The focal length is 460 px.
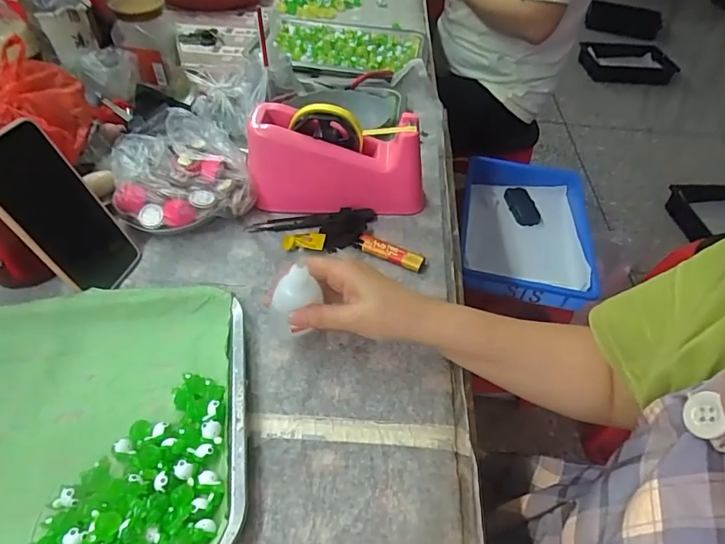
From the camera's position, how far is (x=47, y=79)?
512 mm

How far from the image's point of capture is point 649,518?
0.236m

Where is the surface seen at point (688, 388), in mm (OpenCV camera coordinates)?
(179, 64, 256)

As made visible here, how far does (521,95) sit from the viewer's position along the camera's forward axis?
1041mm

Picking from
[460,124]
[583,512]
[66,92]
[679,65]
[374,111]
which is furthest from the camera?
[679,65]

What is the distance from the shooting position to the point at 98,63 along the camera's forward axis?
61.8 centimetres

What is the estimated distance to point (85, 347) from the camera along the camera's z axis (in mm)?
411

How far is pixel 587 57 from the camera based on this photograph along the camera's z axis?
216.2cm

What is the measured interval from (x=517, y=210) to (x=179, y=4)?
811 mm

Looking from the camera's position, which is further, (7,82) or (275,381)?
(7,82)

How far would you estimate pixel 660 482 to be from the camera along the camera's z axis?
24.1 cm

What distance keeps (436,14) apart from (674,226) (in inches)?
44.17

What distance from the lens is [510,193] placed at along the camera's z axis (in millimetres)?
998

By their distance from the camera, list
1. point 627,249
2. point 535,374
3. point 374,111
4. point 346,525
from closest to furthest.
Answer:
point 346,525 → point 535,374 → point 374,111 → point 627,249

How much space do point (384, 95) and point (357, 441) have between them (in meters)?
0.523

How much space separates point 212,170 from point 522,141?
0.967m

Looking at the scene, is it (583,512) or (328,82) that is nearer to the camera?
(583,512)

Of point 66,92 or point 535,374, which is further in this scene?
point 66,92

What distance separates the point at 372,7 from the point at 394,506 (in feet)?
3.242

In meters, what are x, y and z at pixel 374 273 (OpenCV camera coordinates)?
(0.010, 0.001, 0.384)

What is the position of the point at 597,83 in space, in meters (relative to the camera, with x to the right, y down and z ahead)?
(1.108, -0.890, 2.200)

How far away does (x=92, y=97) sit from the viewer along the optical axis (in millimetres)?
619

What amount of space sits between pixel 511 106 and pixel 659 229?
0.892 m
